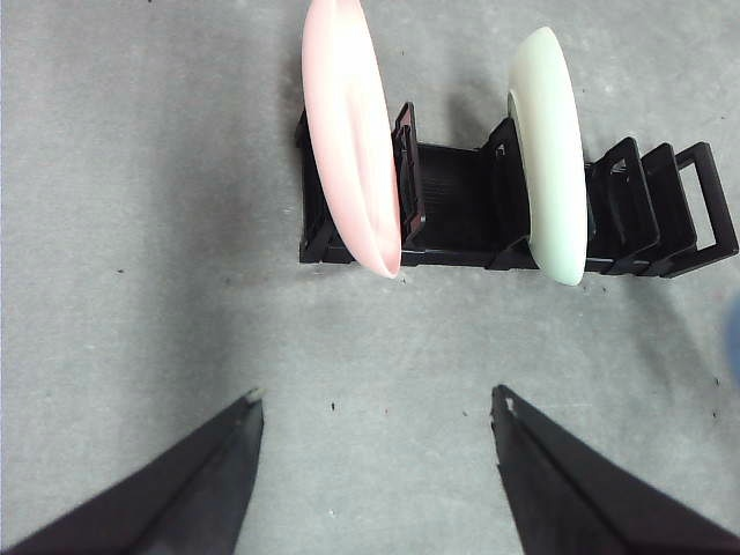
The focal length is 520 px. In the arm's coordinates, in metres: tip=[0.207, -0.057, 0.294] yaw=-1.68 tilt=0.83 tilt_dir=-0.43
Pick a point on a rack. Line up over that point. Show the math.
Rack: at (461, 213)
Going straight down, the gripper lands at: (252, 477)
Gap right in the picture: about 0.163 m
Gap up in the picture: about 0.224 m
Picture right, in the arm's axes = (cos(yaw), sin(yaw)) = (cos(-1.68), sin(-1.68)) = (-0.109, -0.994)
Picture up, in the arm's axes = (-sin(yaw), cos(yaw)) = (0.994, -0.109)
Move = gap right * picture right + gap up * picture up = 0.163 * (-0.109, -0.994) + 0.224 * (0.994, -0.109) = (0.205, -0.186) m
Goal = tip + move = (0.207, -0.057) + (0.205, -0.186) = (0.412, -0.243) m
Length of the move = sqrt(0.205^2 + (-0.186)^2) = 0.277 m
Lined up to begin with (within 0.02 m)? 0.277 >= 0.02, so no
